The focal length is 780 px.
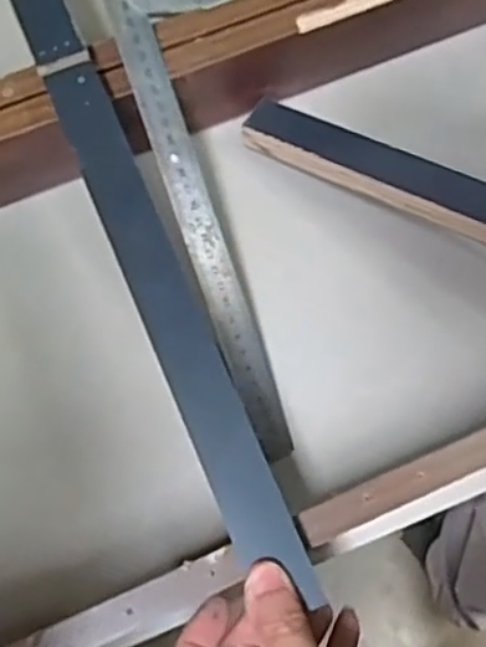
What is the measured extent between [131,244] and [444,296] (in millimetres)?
218

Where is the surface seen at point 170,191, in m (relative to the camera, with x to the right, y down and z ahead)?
(-0.041, -0.075, 0.445)

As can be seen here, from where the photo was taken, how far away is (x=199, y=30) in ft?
1.526

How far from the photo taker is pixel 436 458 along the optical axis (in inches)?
15.94

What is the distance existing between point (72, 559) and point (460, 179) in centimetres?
32.4

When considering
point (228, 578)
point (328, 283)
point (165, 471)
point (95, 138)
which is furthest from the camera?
point (328, 283)

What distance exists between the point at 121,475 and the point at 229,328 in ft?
0.374

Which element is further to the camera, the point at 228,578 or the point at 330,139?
the point at 330,139

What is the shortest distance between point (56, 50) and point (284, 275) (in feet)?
0.658

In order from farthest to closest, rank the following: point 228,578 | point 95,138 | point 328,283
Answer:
point 328,283 > point 95,138 > point 228,578

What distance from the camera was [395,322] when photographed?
520mm

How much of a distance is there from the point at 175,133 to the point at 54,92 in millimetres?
71

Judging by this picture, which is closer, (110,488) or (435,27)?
(110,488)

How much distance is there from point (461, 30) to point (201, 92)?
0.198 m

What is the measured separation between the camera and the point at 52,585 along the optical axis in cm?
45.9

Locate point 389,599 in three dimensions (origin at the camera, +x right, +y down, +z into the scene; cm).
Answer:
(23.2, 43.3, 122.6)

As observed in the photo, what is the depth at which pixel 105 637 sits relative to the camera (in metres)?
0.378

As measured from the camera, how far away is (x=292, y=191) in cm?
52.8

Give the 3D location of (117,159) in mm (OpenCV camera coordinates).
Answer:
(-69, -90, 429)

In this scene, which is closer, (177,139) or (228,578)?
(228,578)

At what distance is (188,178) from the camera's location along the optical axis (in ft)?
1.490

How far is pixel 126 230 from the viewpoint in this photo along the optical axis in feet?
1.378

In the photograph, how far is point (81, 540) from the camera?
468 millimetres
